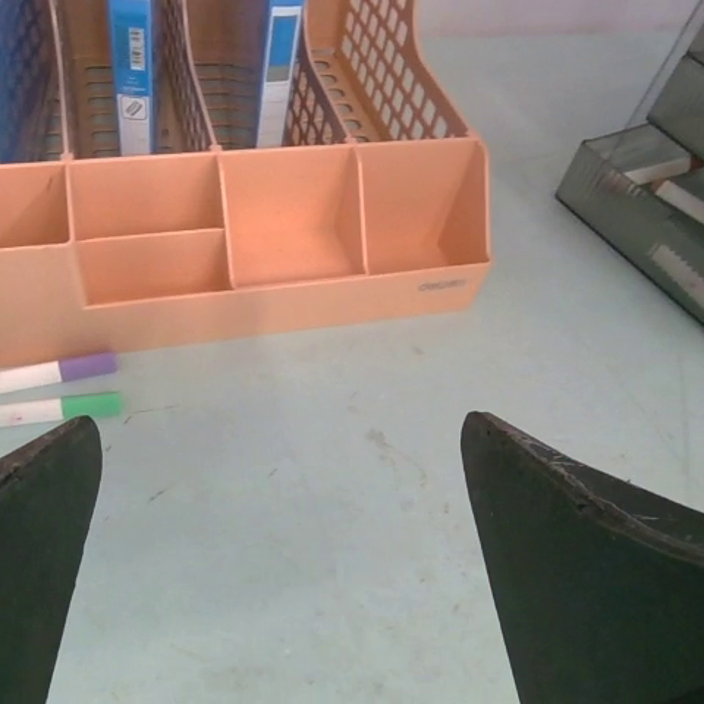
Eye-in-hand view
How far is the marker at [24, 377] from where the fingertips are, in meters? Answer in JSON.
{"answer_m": 0.235}
